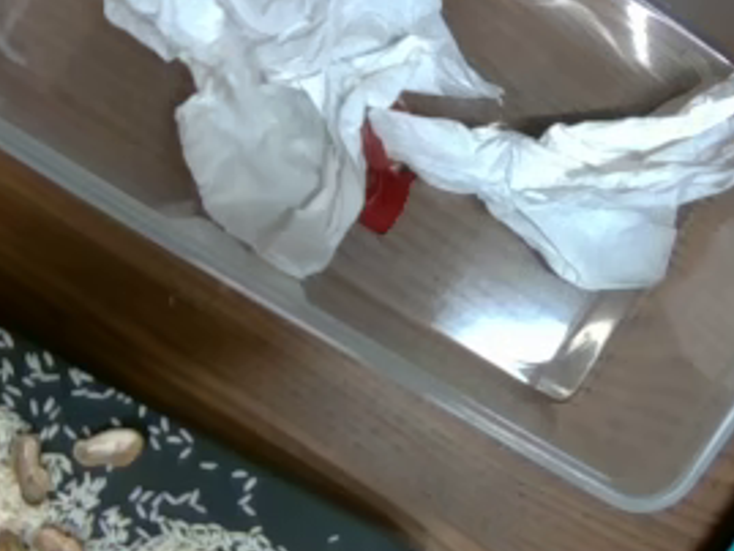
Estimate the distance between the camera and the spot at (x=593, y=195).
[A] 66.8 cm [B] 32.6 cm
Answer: [B]
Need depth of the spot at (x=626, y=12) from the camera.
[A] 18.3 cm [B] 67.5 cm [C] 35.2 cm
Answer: [C]
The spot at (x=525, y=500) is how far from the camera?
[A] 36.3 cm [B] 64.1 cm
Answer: [A]
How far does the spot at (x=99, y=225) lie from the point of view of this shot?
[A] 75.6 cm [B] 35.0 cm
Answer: [B]
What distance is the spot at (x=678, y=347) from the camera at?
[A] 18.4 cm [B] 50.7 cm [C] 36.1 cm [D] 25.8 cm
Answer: [C]
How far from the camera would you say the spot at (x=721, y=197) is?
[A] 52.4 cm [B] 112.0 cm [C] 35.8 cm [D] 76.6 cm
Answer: [C]
